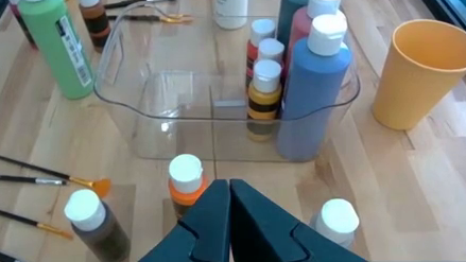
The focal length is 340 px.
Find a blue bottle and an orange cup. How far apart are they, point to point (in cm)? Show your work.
Blue bottle: pixel (323, 55), depth ≈ 27.9 cm
Orange cup: pixel (435, 51), depth ≈ 37.3 cm
Offset in the image plane ≈ 16.1 cm
Depth offset = 37.3 - 27.9 = 9.4 cm
Straight-line distance = sqrt(offset in the image plane^2 + depth offset^2) = sqrt(16.1^2 + 9.4^2) = 18.6 cm
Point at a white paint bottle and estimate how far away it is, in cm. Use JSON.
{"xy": [226, 19], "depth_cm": 52.2}
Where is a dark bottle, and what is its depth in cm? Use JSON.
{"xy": [96, 226], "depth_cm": 26.7}
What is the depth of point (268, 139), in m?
0.36
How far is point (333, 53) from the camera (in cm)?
27.7
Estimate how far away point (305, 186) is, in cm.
37.3
